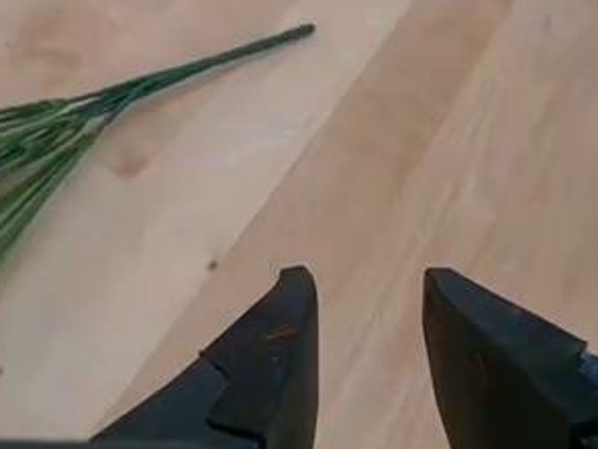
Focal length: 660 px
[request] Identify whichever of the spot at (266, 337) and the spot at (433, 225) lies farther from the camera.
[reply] the spot at (433, 225)
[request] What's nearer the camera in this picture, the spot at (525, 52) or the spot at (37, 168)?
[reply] the spot at (37, 168)
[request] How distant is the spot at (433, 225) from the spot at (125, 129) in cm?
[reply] 14.7 cm
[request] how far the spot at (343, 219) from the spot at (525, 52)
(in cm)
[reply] 17.0 cm
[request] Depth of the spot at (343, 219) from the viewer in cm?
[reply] 29.7 cm
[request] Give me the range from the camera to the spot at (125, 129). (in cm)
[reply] 27.3 cm
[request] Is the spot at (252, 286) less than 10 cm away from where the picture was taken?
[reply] no
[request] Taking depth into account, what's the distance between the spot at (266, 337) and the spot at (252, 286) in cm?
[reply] 19.2 cm
